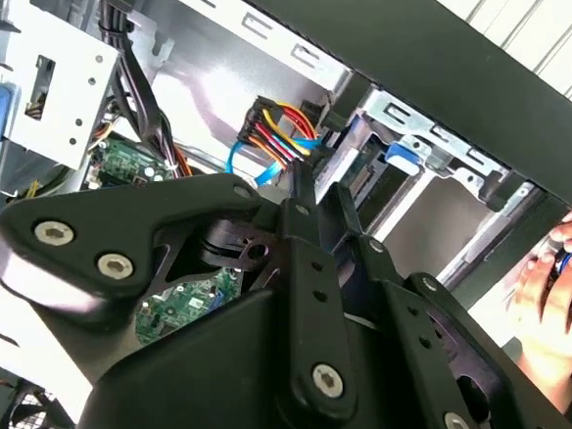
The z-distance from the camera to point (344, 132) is 23.2 cm.
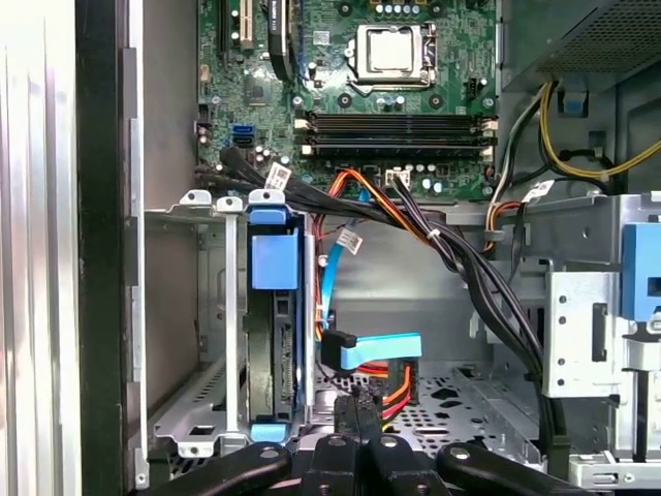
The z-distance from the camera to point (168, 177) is 27.5 cm.
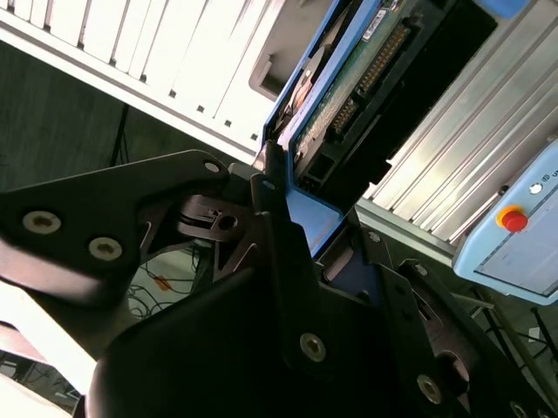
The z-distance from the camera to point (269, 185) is 11.5 cm.
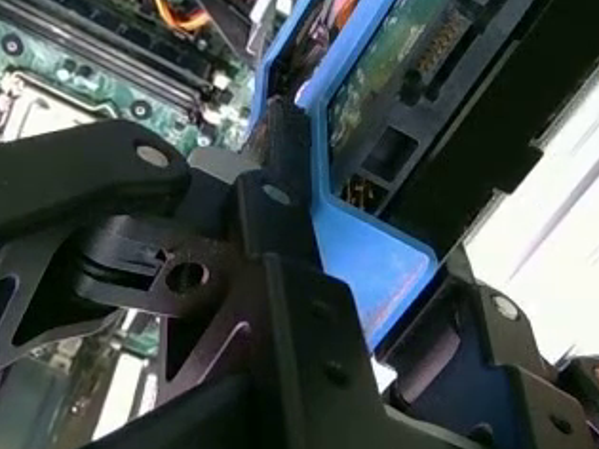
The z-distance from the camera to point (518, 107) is 12.3 cm.
